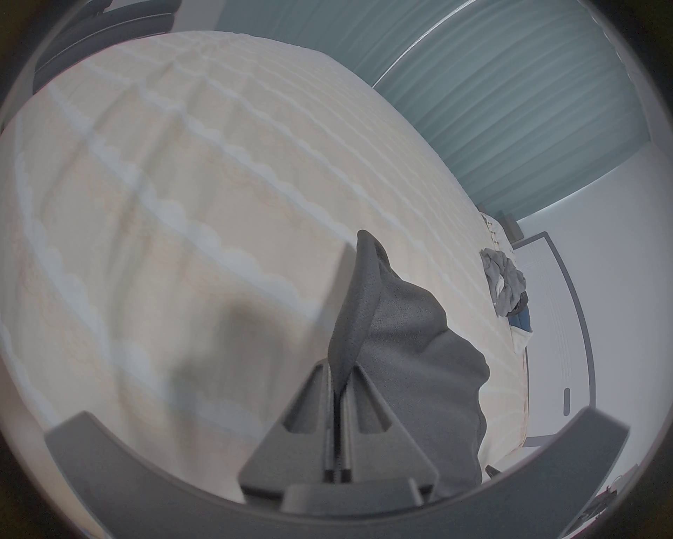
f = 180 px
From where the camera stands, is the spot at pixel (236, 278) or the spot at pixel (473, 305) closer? the spot at pixel (236, 278)
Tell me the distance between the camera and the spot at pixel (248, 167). 124 millimetres
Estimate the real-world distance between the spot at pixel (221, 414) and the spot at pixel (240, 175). 153 millimetres
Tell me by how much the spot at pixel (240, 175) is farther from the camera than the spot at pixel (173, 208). 35 millimetres
